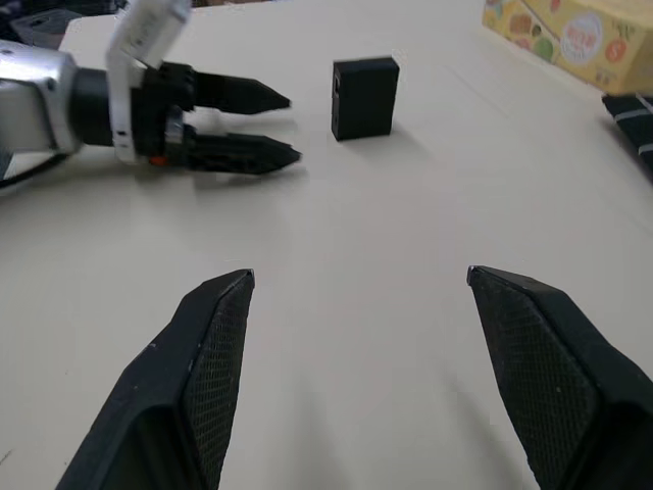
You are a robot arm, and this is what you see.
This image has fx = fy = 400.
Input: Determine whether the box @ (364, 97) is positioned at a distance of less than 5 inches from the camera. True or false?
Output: False
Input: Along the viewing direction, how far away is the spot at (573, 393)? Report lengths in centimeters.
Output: I'd estimate 6.2 centimeters.
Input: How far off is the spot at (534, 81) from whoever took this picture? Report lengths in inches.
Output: The camera is 15.0 inches from the spot at (534, 81).
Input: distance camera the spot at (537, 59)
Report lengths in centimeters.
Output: It's 41.9 centimeters away.
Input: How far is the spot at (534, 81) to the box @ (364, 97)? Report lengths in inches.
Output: The distance is about 7.9 inches.
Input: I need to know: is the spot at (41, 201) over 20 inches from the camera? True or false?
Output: False
